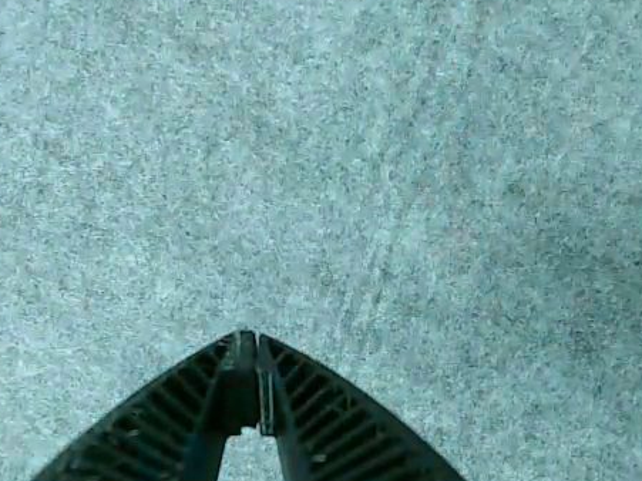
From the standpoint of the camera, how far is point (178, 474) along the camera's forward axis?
3.54 inches

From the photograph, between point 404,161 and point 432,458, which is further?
point 404,161

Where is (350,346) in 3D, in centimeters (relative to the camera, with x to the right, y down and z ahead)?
(1.0, 3.7, 22.6)

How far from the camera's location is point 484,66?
8.58 inches

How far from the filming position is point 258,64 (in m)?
0.230

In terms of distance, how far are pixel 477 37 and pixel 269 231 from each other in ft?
0.311

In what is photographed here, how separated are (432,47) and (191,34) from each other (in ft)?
0.281

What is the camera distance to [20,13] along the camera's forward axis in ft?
0.801

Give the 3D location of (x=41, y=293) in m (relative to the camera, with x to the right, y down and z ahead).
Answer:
(-0.107, 0.021, 0.243)

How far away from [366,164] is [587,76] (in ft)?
0.244

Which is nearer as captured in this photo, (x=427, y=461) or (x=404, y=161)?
(x=427, y=461)

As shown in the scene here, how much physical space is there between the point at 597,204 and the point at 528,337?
0.048 m

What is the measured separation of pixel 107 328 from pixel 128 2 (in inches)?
4.79

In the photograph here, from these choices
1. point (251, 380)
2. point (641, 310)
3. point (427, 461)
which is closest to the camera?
point (427, 461)

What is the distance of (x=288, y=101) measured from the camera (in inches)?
8.99

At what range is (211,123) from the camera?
23.3 centimetres

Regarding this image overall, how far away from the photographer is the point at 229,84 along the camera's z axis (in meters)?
0.232

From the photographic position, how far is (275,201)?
0.229 metres

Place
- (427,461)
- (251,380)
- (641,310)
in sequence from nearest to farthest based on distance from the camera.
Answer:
(427,461)
(251,380)
(641,310)

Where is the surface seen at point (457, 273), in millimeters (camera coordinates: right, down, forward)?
(46, 11, 220)

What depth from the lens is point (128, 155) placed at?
0.238 m

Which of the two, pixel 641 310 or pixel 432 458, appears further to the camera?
pixel 641 310

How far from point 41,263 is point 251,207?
86mm
